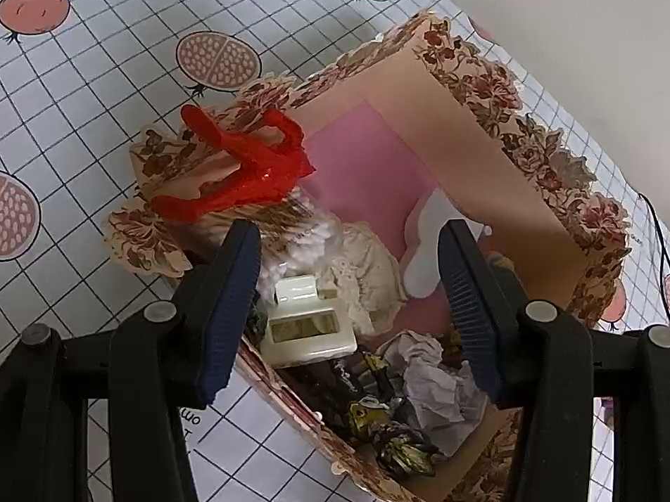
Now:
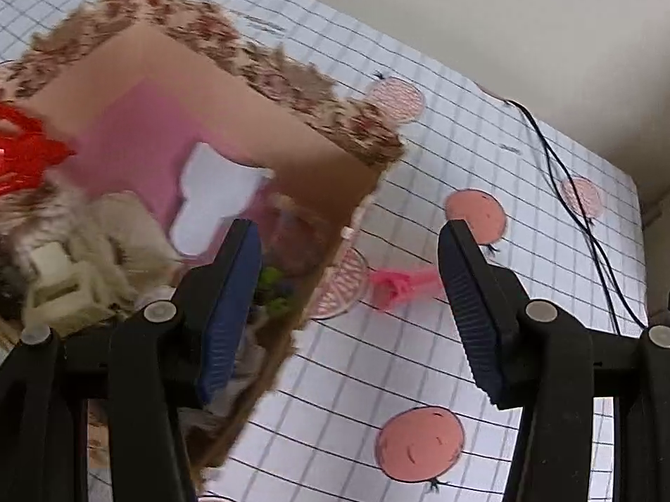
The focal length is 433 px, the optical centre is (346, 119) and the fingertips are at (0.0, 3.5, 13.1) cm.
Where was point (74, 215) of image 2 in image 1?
[326, 246]
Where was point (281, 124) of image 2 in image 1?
[514, 189]
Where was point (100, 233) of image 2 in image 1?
[346, 267]
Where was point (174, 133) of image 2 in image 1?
[398, 166]
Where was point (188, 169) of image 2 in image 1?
[422, 212]
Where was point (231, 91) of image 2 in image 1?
[480, 148]
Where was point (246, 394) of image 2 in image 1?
[471, 439]
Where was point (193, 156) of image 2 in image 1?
[428, 199]
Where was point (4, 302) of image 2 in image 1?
[253, 337]
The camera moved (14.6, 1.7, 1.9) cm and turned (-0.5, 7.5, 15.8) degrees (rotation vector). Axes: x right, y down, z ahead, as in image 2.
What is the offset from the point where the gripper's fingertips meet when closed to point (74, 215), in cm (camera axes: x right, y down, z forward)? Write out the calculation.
In image 1: (326, 246)
Lens distortion: too large to triangulate
Depth by eye ≈ 22.6 cm
Right of the camera ≈ -16.9 cm
Down from the camera ≈ 6.0 cm
Offset = (right, down, depth) − fingertips = (-16.9, 6.0, 22.6) − (0.0, 3.5, 13.1) = (-16.9, 2.5, 9.5) cm
Would the fingertips close on that exact spot? no
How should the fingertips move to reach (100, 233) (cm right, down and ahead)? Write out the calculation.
In image 1: (346, 267)
Lens distortion: too large to triangulate
Depth by eye ≈ 23.4 cm
Right of the camera ≈ -15.5 cm
Down from the camera ≈ 7.1 cm
Offset = (right, down, depth) − fingertips = (-15.5, 7.1, 23.4) − (0.0, 3.5, 13.1) = (-15.5, 3.6, 10.3) cm
Would the fingertips close on that exact spot? no
